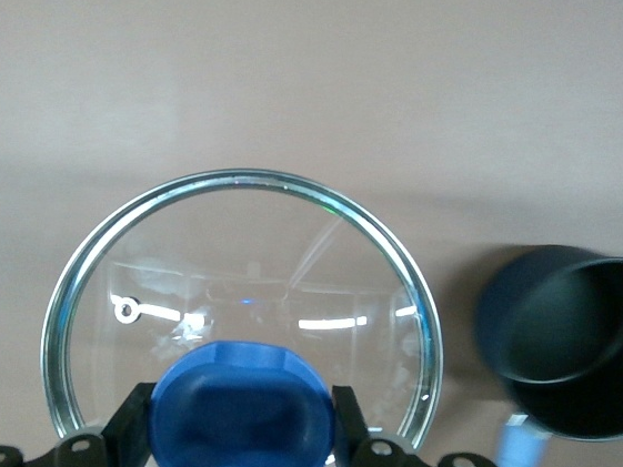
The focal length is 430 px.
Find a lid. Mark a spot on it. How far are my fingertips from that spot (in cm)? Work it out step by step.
Where the fingertips would meet: at (244, 420), depth ≈ 16.4 cm
Lid: at (251, 255), depth ≈ 43.0 cm
Ahead = object depth - fingertip depth = 43.0 - 16.4 = 26.6 cm
Right of the fingertips ≈ -0.9 cm
Down from the fingertips ≈ -6.4 cm
Straight-line distance = sqrt(ahead^2 + right^2 + down^2) = sqrt(26.6^2 + (-0.9)^2 + (-6.4)^2) = 27.4 cm
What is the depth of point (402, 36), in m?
0.40
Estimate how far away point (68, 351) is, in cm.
18.7
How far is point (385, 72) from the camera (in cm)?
40.8
